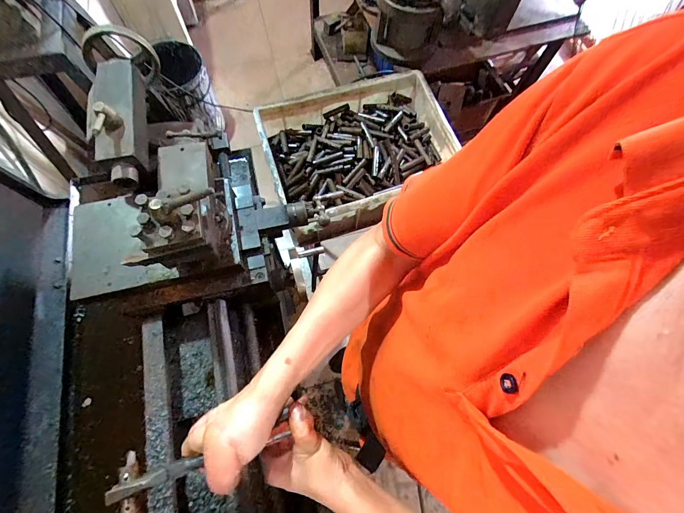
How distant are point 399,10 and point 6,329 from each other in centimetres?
108.0

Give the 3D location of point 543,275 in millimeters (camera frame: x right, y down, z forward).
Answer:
(108, 10, 174)

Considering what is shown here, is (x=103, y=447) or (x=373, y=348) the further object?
(x=103, y=447)

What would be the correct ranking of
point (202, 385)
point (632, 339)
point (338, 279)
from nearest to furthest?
point (632, 339) < point (338, 279) < point (202, 385)

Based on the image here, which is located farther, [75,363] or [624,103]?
[75,363]

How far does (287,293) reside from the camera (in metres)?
0.60

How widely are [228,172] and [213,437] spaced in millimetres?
491

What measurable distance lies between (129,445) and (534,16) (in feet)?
5.55

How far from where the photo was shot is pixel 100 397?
62.7 cm

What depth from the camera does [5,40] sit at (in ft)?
2.47

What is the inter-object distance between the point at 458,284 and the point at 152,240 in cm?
33.6

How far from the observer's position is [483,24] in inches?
42.98

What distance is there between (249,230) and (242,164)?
0.37 metres

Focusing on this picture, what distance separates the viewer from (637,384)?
144 mm

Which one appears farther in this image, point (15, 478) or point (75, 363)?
point (75, 363)

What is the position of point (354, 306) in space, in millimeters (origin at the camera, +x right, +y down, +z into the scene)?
(13, 53, 340)

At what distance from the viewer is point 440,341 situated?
24.6cm

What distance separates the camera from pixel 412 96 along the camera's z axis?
0.94 meters

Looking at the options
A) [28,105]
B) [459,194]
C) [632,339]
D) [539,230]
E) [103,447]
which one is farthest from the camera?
[28,105]

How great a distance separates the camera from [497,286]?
7.78 inches

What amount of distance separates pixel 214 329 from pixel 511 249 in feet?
1.41

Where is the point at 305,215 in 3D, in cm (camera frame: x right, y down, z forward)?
(-5.9, -6.6, 52.2)

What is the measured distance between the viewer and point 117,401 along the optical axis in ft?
2.09
